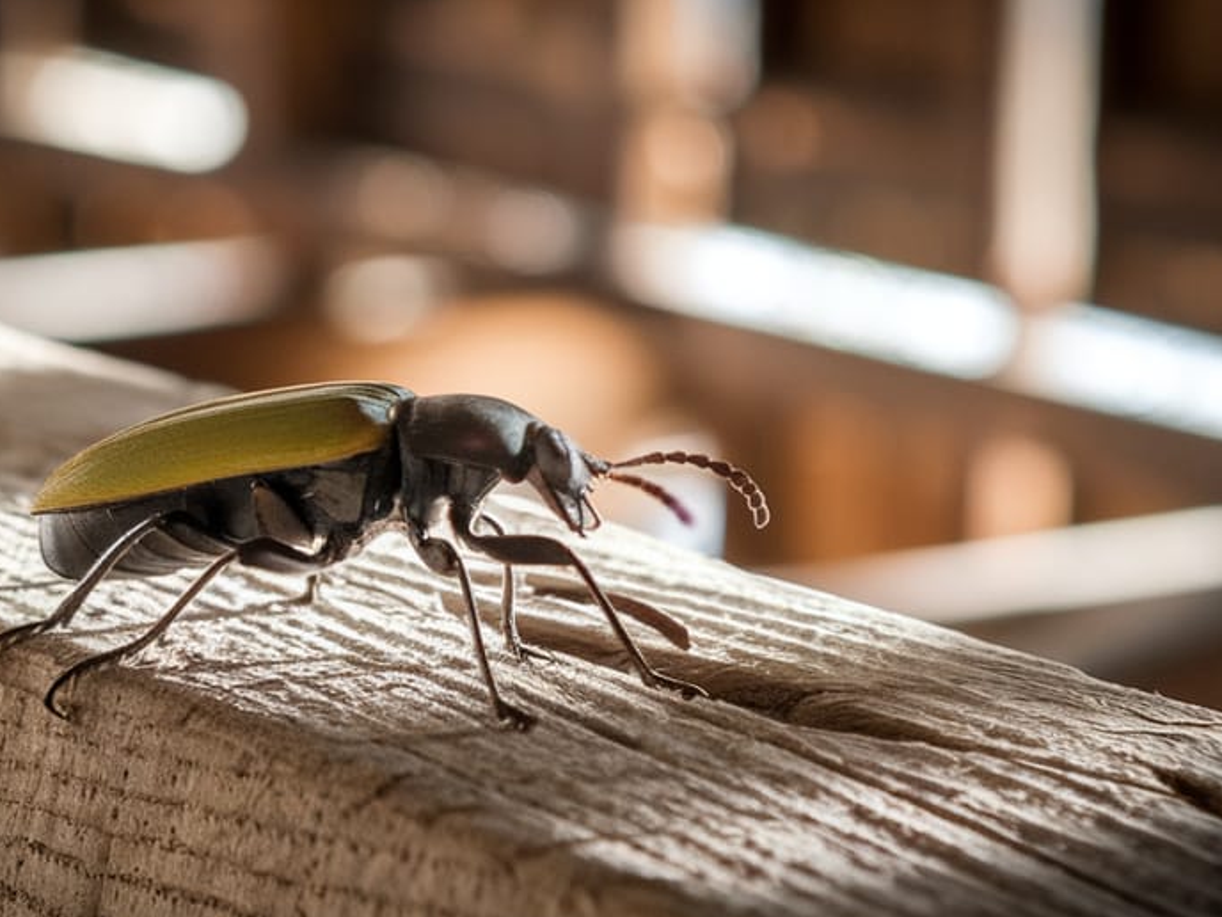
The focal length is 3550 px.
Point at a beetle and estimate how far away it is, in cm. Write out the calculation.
Location: (327, 505)
Edges: (32, 510), (755, 486)
Size in the image = sqrt((755 - 32)**2 + (510 - 486)**2) = 723 px
Actual size ~ 2.3 cm
Distance = focal length * actual size / size in the image = 3550 * 2.3 / 723 = 11.3 cm
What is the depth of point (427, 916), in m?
0.09
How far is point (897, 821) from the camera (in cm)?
8.9
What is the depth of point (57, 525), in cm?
11.0
